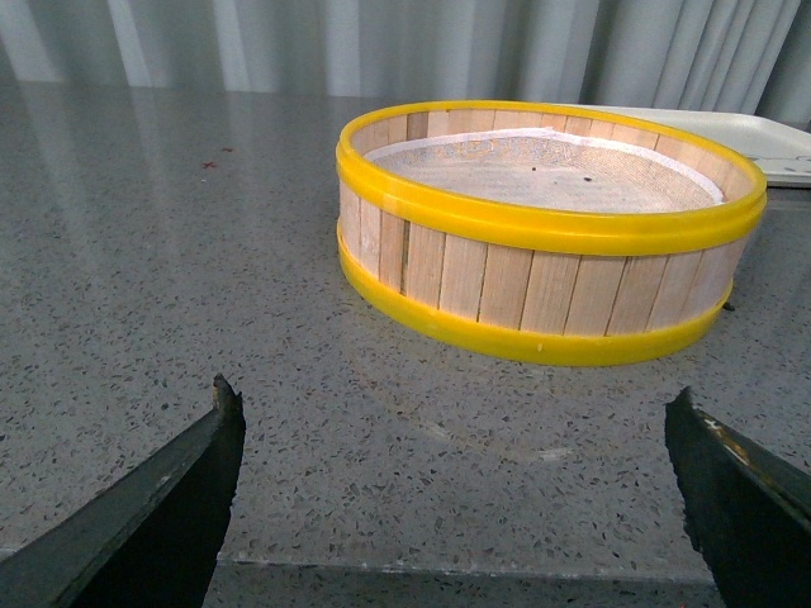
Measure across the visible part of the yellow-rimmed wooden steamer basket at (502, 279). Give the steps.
True span ≈ 18.4 cm
Edge pixels: (339, 212), (740, 254)
Span in pixels = sqrt((740 - 339)^2 + (254 - 212)^2) = 403 px
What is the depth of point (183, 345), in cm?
21.5
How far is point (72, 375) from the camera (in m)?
0.196
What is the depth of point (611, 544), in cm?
14.6
